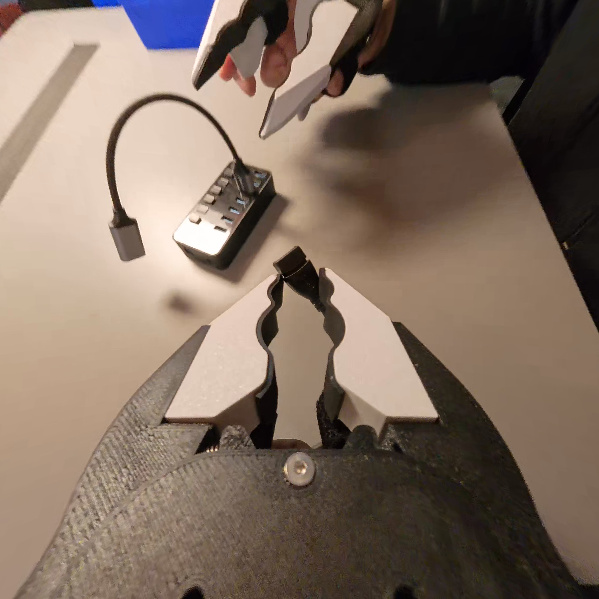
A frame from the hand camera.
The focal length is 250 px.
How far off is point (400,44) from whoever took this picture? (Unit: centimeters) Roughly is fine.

28 cm

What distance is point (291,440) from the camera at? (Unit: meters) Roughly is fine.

0.18 m

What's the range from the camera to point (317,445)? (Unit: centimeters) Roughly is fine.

17 cm

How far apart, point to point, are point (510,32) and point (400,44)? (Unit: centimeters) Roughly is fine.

12 cm

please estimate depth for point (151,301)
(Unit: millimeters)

223 mm

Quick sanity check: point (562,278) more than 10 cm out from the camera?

yes

